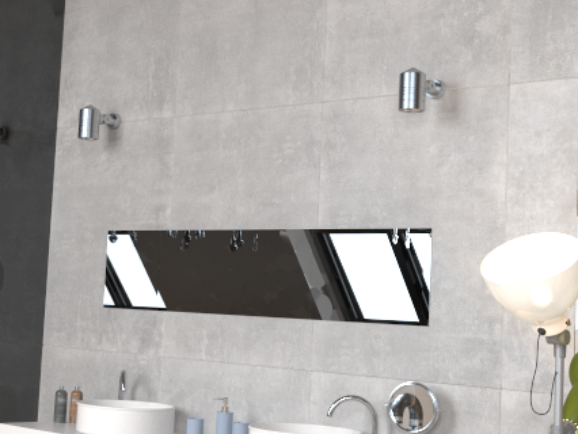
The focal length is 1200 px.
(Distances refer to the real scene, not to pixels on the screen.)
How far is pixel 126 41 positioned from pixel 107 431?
1.97 meters

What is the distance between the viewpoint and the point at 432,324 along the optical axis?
15.4 ft

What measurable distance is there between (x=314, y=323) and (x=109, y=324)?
1.25 meters

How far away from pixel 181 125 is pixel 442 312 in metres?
1.66

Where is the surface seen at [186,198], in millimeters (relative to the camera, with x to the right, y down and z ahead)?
(-477, -85, 5573)

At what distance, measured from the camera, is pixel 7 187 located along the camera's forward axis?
595cm

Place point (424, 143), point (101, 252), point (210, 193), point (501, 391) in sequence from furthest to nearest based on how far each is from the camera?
point (101, 252) → point (210, 193) → point (424, 143) → point (501, 391)

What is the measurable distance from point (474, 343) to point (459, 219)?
474 millimetres

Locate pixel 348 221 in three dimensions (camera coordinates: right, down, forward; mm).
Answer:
(239, 19, 4990)

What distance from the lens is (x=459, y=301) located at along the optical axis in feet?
15.2

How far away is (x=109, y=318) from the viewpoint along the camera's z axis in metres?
5.82

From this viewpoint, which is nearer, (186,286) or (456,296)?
(456,296)

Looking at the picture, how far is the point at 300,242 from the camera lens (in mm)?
5124

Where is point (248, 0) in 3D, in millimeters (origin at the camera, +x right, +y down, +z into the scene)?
(-182, -982, 5444)

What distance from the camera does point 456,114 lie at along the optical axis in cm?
472

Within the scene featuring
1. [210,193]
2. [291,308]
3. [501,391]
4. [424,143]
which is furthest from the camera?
[210,193]

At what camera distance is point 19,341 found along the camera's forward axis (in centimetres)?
600

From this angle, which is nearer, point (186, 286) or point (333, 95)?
point (333, 95)

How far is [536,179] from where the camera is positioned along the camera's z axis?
448cm

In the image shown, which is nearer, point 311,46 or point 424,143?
point 424,143

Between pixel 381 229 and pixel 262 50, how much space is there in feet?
3.45

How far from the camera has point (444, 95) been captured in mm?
4759

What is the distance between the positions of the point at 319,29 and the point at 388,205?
860mm
